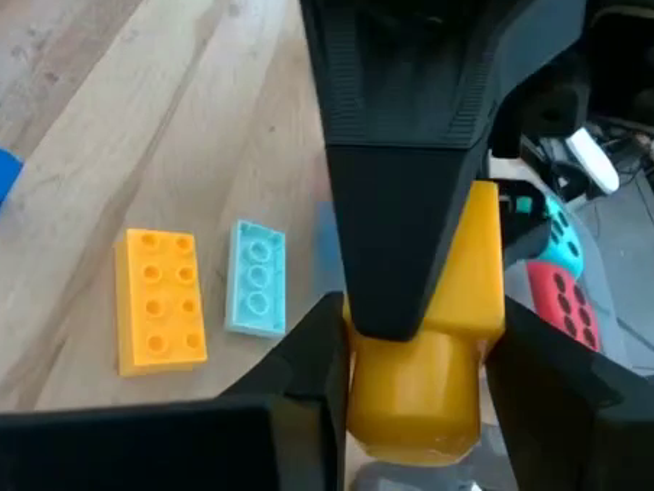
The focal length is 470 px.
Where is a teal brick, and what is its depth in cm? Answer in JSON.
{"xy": [258, 275], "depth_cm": 25.8}
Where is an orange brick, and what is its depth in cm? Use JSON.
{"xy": [158, 299], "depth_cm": 20.4}
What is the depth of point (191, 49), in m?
0.315
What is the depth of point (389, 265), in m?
0.080
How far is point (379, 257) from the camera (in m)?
0.080
